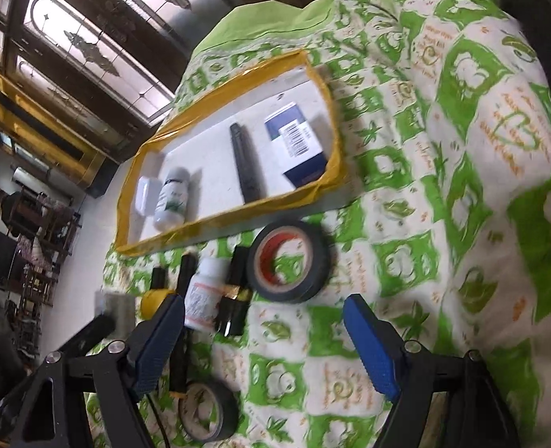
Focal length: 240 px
**Question:** Tell me the distance from the camera to the point at [81, 269]. [centimeters] Roughly is fine.
**Answer:** The distance between the lens and the point at [81, 269] is 186 centimetres.

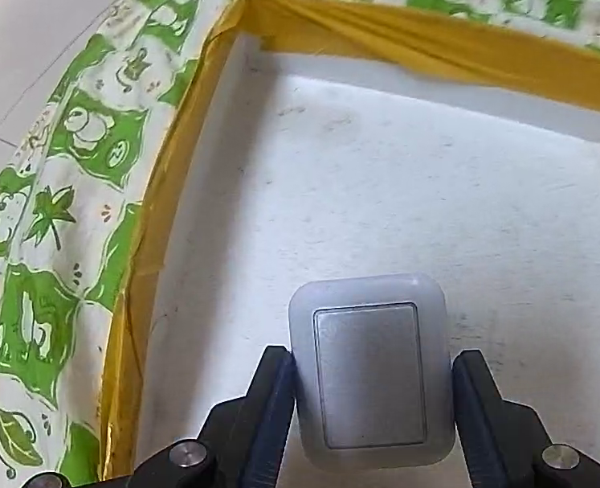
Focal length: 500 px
**Question:** Tell me the distance from the camera to the point at [164, 306]. [centimeters] Roughly is fine.
**Answer:** The distance between the lens and the point at [164, 306] is 14 centimetres.

